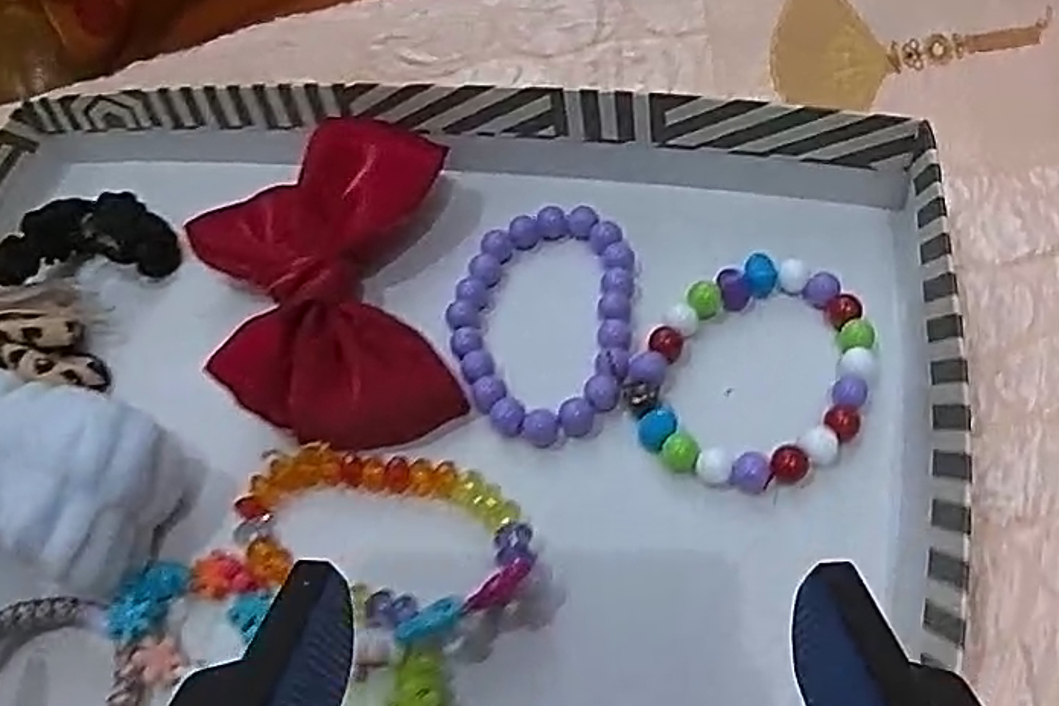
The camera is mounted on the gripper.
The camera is 21.1 centimeters above the tabletop.
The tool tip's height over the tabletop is 8.6 centimeters.
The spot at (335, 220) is 2.0 centimeters above the tabletop.
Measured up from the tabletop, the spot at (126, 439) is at 3.5 centimeters.
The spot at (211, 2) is 2.5 centimeters above the tabletop.
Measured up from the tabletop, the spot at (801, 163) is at 1.7 centimeters.
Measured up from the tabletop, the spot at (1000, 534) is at 0.0 centimeters.
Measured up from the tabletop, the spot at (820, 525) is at 0.0 centimeters.
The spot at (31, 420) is 3.4 centimeters above the tabletop.
